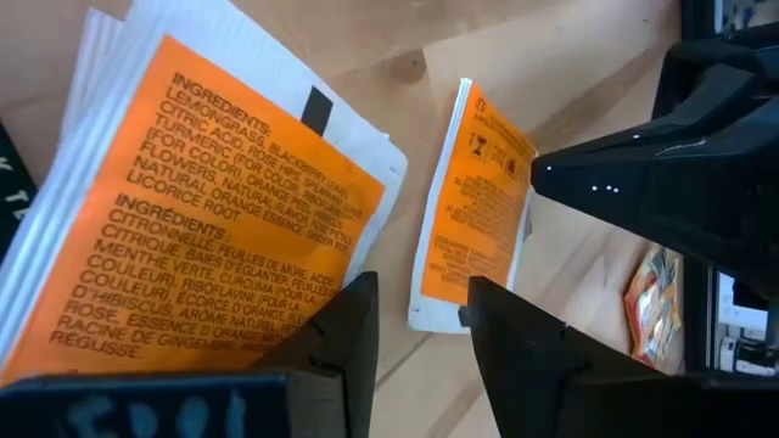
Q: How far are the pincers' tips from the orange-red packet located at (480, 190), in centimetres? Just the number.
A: 5.0
